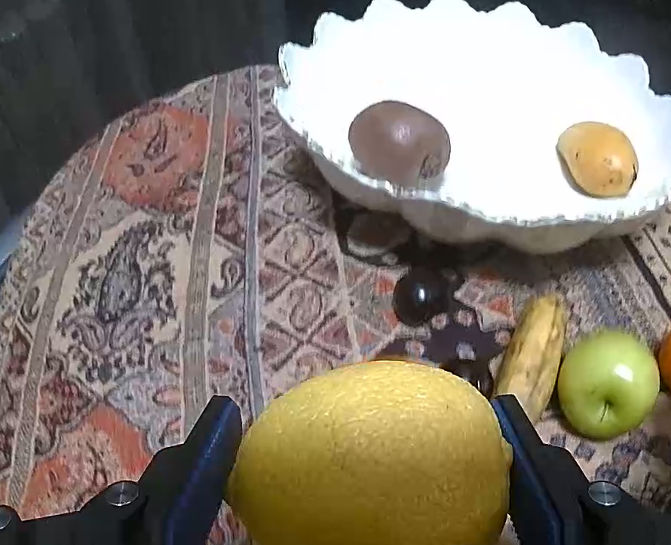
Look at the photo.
Find the depth of point [487, 374]. Use m.
=> 0.198
how far is point [188, 87] from point [240, 33] in real life
Use m.
=> 0.225
Is it the case that point [615, 34] lies farther from the camera than point [430, 543]?
=> yep
From the viewpoint of this shot, is point [240, 33] under 1 meter away?
=> yep
